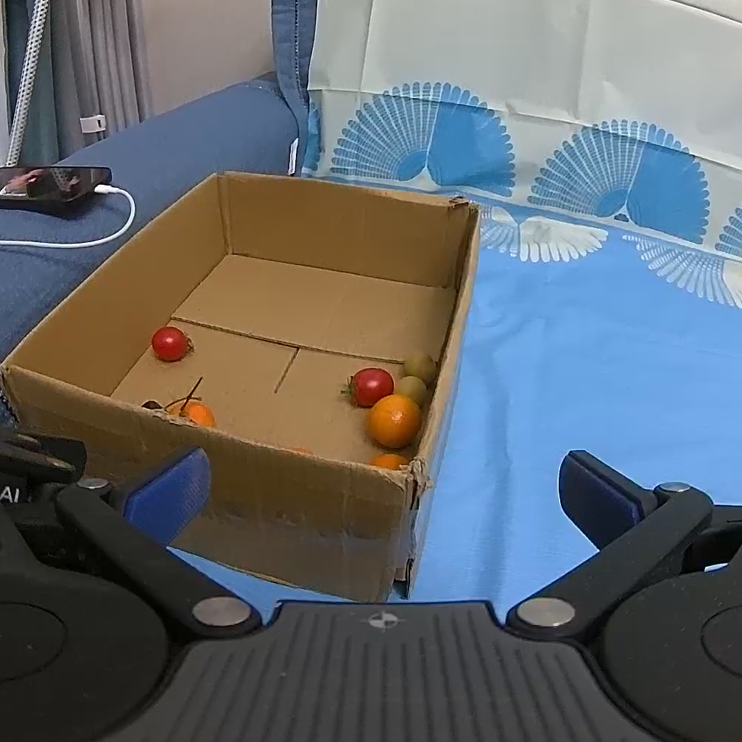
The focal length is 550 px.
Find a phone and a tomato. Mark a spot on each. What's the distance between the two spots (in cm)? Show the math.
Phone: at (48, 190), depth ≈ 42.6 cm
Tomato: at (372, 386), depth ≈ 42.9 cm
Gap in the image plane ≈ 34.2 cm
Depth gap = 42.9 - 42.6 = 0.3 cm
Total distance = √(gap in the image plane² + depth gap²) = √(34.2² + 0.3²) = 34.2 cm
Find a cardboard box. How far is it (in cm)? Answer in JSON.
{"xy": [294, 283], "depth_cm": 57.8}
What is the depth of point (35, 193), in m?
0.420
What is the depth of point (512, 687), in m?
0.045
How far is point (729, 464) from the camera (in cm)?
41.4
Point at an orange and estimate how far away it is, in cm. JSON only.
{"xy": [391, 422], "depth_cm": 37.9}
